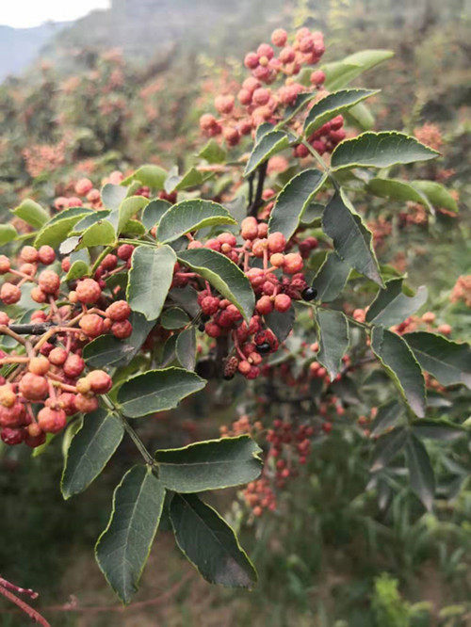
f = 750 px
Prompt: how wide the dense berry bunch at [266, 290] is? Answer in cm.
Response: 4.5cm

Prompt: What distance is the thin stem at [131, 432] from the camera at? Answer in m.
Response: 0.248m

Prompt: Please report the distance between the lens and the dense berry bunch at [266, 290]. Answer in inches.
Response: 9.8in

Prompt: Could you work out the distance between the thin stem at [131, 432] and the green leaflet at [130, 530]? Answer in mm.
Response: 33mm

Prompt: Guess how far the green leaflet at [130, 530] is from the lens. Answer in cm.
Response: 22.8cm

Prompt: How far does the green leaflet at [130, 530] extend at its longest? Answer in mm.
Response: 39mm

